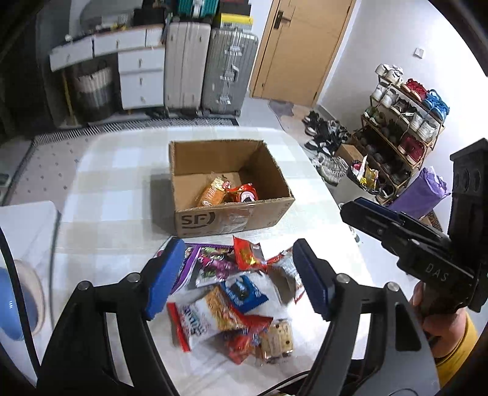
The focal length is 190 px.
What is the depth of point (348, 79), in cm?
177.2
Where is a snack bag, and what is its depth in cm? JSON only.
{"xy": [212, 315], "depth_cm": 24.4}
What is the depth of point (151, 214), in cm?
38.6
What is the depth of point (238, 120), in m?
1.612
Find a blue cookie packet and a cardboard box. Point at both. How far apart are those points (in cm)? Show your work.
Blue cookie packet: at (241, 290), depth ~ 30.1 cm
Cardboard box: at (244, 161), depth ~ 47.6 cm
Difference in the image plane ~ 25.4 cm
Depth difference = 47.6 - 30.1 = 17.5 cm
Distance = sqrt(difference in the image plane**2 + depth difference**2) = sqrt(25.4**2 + 17.5**2) = 30.8 cm
